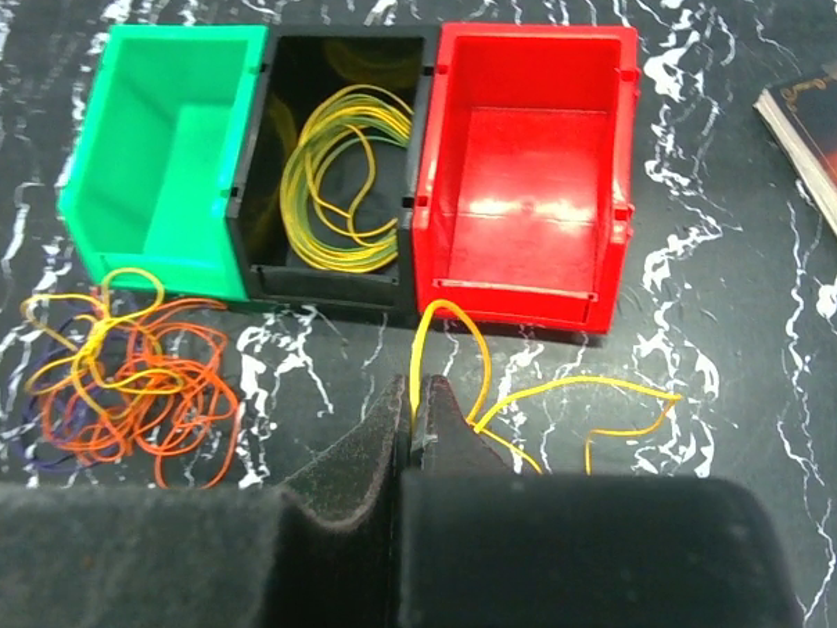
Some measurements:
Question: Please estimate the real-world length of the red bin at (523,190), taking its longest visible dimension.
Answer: around 18.2 cm

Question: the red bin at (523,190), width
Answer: I'd put it at 12.0 cm.

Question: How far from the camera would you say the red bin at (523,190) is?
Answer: About 42.5 cm.

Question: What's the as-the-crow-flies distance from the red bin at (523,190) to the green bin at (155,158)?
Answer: My estimate is 28.5 cm.

